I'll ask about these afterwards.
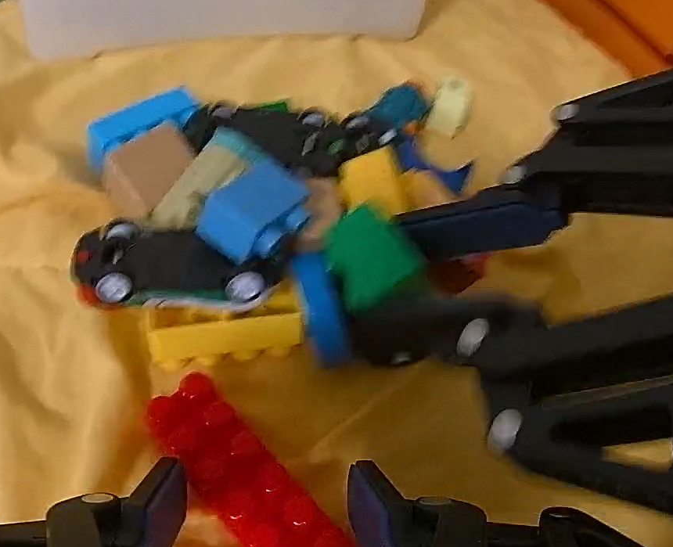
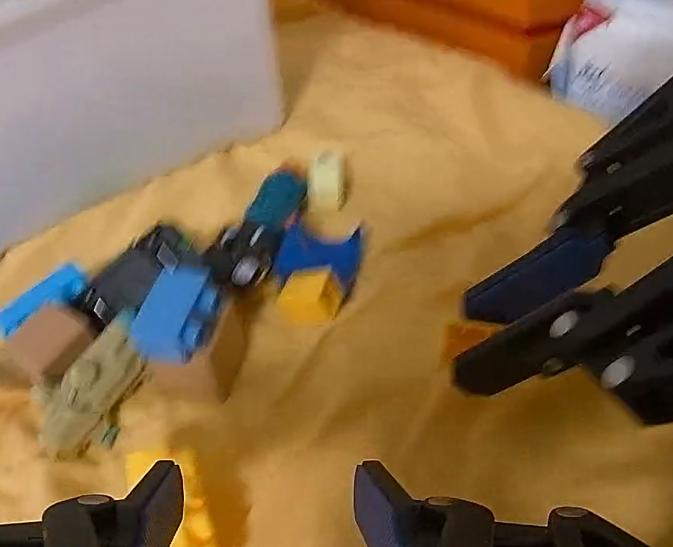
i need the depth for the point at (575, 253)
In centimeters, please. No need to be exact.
18

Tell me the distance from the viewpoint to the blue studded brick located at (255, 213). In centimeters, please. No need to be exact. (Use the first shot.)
18

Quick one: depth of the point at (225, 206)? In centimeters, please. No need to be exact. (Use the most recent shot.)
32

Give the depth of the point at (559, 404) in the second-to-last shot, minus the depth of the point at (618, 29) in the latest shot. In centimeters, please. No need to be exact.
-19

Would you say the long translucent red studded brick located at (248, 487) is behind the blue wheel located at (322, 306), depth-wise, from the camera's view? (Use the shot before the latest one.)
No

